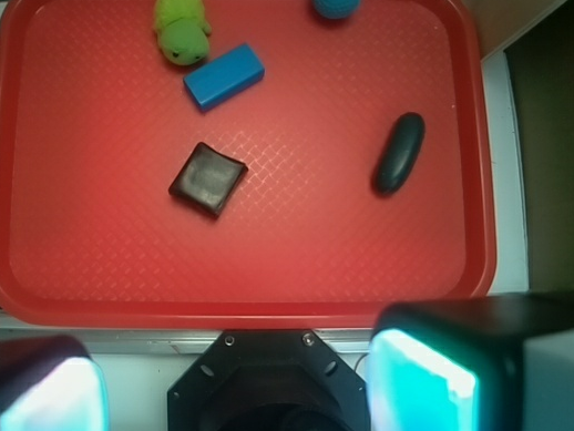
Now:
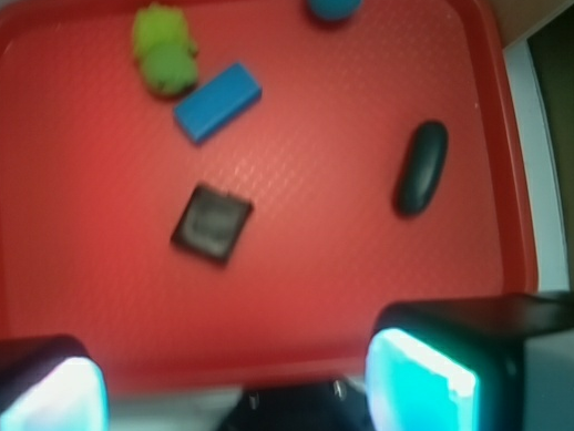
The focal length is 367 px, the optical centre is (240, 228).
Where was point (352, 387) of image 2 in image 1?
[321, 338]
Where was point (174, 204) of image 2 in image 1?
[175, 162]
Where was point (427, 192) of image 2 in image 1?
[401, 174]
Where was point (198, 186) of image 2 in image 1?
[200, 144]
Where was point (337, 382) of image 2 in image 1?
[307, 332]
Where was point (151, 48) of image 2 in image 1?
[170, 22]
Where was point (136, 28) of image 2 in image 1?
[159, 4]
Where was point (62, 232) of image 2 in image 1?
[70, 177]
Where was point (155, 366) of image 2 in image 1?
[141, 308]
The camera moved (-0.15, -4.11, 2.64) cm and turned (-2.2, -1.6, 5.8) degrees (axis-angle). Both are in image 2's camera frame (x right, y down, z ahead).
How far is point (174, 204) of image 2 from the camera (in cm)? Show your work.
Same point in image 1: (175, 162)
Lens distortion: small
Corrected for the turn = (175, 162) rotated by (2.2, 1.6, -5.8) degrees = (178, 154)
Shift in y = 154 - 204 = -50 px
Pixels from centre = 154 - 228 = -74 px
Depth = (focal length · move down - pixels from centre · move ahead) / shift = (367 · (-4.11) - (-74) · 2.64) / (-50) = (-1508.37 - (-195.36)) / (-50) = -1313.01 / (-50) = 26.3 cm
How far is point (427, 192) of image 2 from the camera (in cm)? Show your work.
Same point in image 1: (401, 174)
Lens distortion: small
Corrected for the turn = (401, 174) rotated by (2.2, 1.6, -5.8) degrees = (407, 142)
Shift in y = 142 - 192 = -50 px
Pixels from centre = 142 - 228 = -86 px
Depth = (focal length · move down - pixels from centre · move ahead) / shift = (367 · (-4.11) - (-86) · 2.64) / (-50) = (-1508.37 - (-227.04)) / (-50) = -1281.33 / (-50) = 25.6 cm
